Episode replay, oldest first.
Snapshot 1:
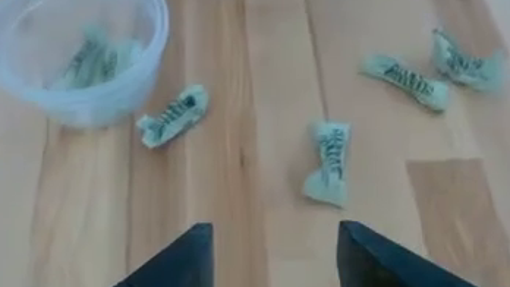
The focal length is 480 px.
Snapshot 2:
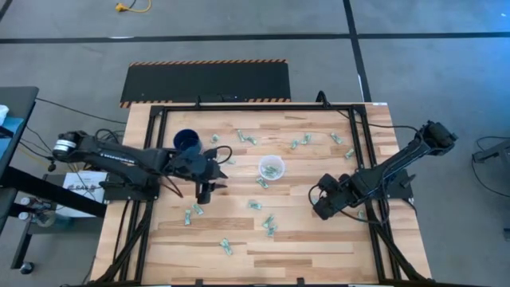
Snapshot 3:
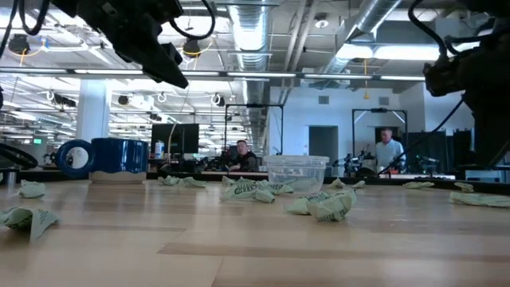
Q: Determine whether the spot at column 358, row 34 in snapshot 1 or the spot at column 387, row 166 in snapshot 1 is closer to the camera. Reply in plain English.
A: Of the spot at column 358, row 34 in snapshot 1 and the spot at column 387, row 166 in snapshot 1, the one in front from the camera's view is the spot at column 387, row 166 in snapshot 1.
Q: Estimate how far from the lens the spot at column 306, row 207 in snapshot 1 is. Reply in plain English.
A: From where the picture was taken, the spot at column 306, row 207 in snapshot 1 is about 27.2 cm away.
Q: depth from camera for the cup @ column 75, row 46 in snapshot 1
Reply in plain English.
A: In camera coordinates, the cup @ column 75, row 46 in snapshot 1 has a depth of 32.6 cm.
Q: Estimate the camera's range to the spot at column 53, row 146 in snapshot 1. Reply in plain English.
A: Along the camera's viewing axis, the spot at column 53, row 146 in snapshot 1 is 28.7 cm out.
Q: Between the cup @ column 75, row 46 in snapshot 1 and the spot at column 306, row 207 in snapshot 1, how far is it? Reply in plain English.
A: The straight-line distance between the spot at column 306, row 207 in snapshot 1 and the cup @ column 75, row 46 in snapshot 1 is 19.3 cm.
